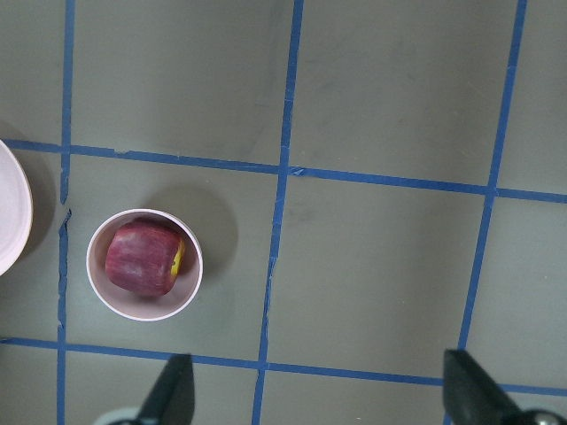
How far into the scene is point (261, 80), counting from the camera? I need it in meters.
0.441 m

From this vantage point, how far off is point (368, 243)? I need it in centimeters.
46.9 cm

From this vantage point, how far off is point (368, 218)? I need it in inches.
18.3 in

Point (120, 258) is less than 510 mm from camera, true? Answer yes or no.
Yes

